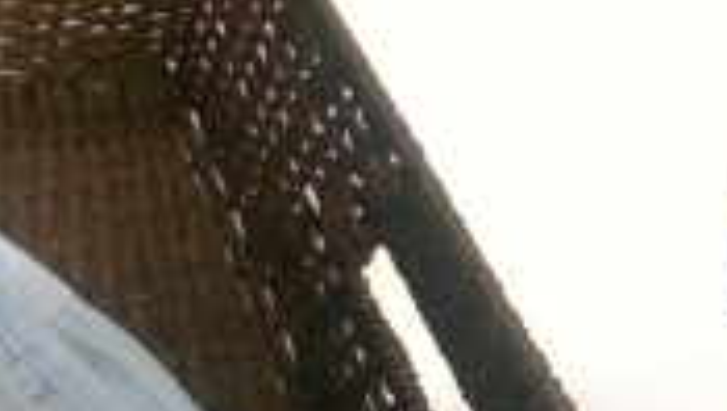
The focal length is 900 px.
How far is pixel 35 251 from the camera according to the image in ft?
1.04

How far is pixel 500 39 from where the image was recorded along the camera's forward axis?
1.638 ft

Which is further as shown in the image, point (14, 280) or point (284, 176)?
point (284, 176)

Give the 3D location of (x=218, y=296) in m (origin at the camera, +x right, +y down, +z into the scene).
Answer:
(-0.055, 0.034, 0.338)

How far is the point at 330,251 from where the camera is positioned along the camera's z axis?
292 millimetres

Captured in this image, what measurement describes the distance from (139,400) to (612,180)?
28.2cm

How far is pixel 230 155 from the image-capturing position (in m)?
0.34

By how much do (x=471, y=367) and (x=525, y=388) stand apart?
17 mm

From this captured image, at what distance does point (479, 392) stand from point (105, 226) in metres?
0.16

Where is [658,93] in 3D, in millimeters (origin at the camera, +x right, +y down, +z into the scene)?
(158, -63, 521)

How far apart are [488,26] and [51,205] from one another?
270 mm

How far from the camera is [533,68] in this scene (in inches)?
19.51

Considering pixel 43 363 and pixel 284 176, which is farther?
pixel 284 176

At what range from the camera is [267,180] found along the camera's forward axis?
32.0cm

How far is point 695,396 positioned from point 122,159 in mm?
252

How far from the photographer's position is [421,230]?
251 mm

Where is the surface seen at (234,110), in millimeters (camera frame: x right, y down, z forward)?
(-48, -35, 332)

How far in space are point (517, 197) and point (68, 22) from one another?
217 mm

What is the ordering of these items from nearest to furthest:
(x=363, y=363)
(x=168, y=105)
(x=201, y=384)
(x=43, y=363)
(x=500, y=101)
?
(x=43, y=363) < (x=363, y=363) < (x=201, y=384) < (x=168, y=105) < (x=500, y=101)

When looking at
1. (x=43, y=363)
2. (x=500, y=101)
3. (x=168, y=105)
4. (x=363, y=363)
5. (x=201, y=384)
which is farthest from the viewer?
(x=500, y=101)

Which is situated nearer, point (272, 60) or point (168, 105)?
point (272, 60)

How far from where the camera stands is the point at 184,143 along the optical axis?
0.37m

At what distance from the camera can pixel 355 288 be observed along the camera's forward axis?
0.28 meters
